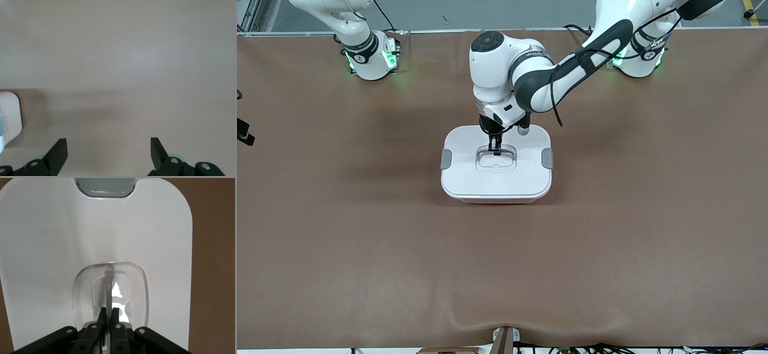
distance between the spot at pixel (155, 294) and the white lid @ (55, 251) (mm):
136
distance camera to the spot at pixel (61, 336) (mm):
104
the spot at pixel (23, 270) distance from viewpoint (mm):
153
3D dist the spot at pixel (68, 272) to the spot at pixel (61, 336) (mm):
76
larger camera distance the spot at pixel (68, 272) or the spot at pixel (155, 294):
spot at pixel (155, 294)
the white lid @ (55, 251) depth value (mm):
156
the spot at pixel (17, 327) camera depth (mm):
159
straight-line distance the spot at pixel (23, 270) to the spot at pixel (87, 286) (mm):
71
